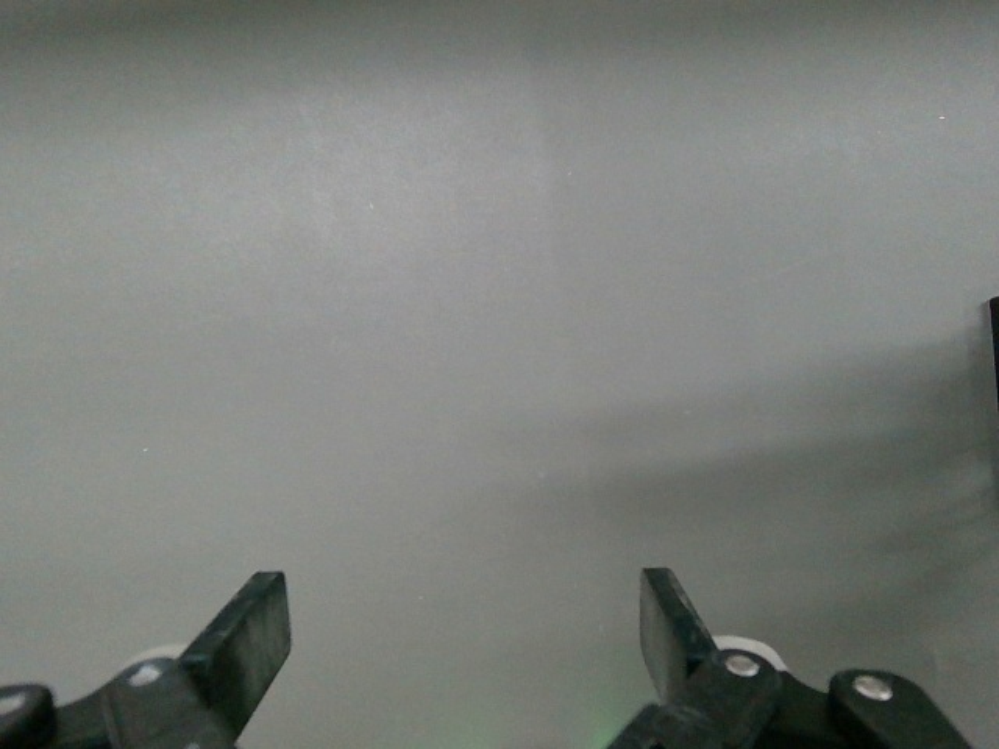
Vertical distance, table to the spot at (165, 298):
0.0 cm
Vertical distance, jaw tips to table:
43.4 cm
